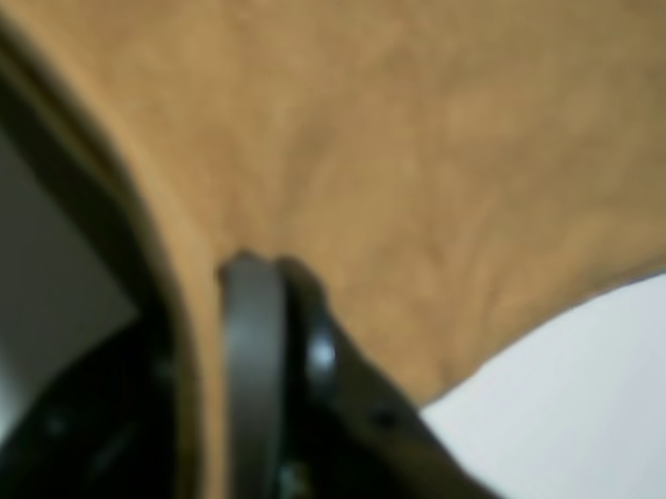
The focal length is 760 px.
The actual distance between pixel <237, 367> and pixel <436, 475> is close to 0.029m.
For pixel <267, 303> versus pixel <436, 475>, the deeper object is pixel <267, 303>.
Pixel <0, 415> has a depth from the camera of 0.113m.
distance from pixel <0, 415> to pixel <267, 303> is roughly 0.051m
